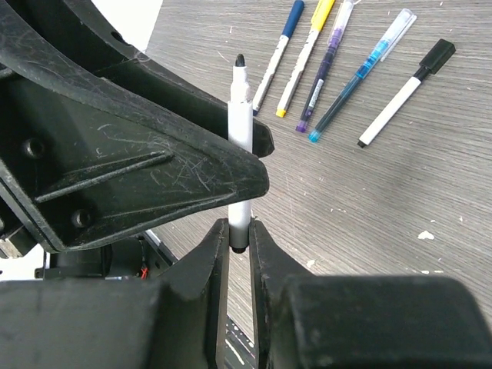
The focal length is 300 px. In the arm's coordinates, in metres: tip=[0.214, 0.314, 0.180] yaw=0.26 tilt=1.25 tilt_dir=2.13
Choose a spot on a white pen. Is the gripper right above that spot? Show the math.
White pen: at (440, 54)
Spot straight below the gripper: (237, 224)
Error right in the picture: about 0.086 m
Error up in the picture: about 0.144 m
Picture right, in the arm's axes = (cos(yaw), sin(yaw)) = (cos(0.26), sin(0.26)) = (0.966, 0.257)
Picture up, in the arm's axes = (-sin(yaw), cos(yaw)) = (-0.257, 0.966)
Move = error right * picture right + error up * picture up = 0.086 * (0.966, 0.257) + 0.144 * (-0.257, 0.966) = (0.046, 0.161) m
Target = tip + move = (0.214, 0.314) + (0.046, 0.161) = (0.260, 0.475) m
Distance to move = sqrt(0.046^2 + 0.161^2) = 0.167 m
Lined up (within 0.02 m)? 0.167 >= 0.02, so no
